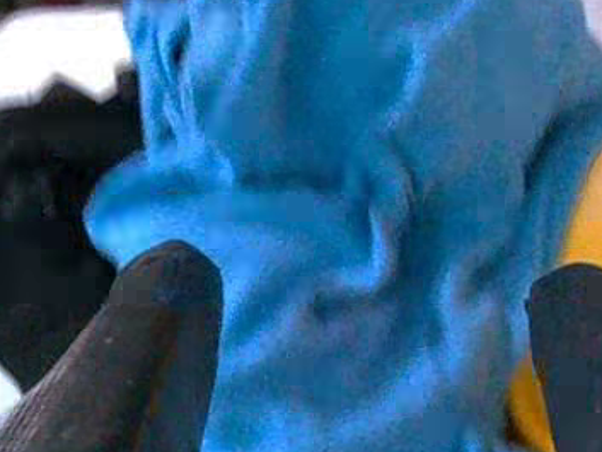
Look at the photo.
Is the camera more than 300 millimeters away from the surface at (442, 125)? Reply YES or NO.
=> NO.
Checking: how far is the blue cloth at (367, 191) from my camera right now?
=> Around 195 millimeters.
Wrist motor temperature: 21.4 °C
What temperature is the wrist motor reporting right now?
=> The wrist motor is reporting 21.4 °C.
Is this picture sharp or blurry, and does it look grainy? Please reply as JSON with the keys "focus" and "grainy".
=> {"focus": "blurry", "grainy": true}
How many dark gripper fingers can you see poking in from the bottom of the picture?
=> Two gripper fingers
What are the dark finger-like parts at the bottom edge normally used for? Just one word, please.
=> Gripping
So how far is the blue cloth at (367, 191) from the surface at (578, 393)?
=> Around 115 millimeters.
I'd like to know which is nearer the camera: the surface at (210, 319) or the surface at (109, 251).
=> The surface at (210, 319).
